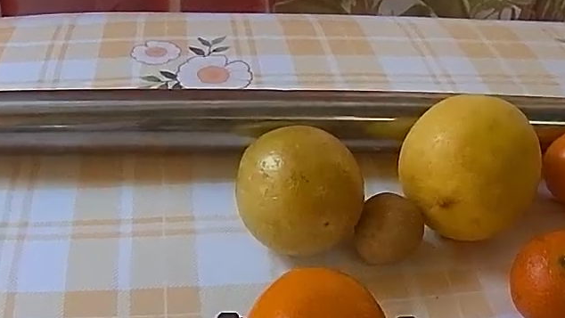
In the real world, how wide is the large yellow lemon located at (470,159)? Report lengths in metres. 0.054
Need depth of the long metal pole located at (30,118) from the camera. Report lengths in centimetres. 26.2
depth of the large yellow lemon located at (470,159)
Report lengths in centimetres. 23.5
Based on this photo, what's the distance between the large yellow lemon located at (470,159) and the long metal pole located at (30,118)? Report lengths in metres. 0.178
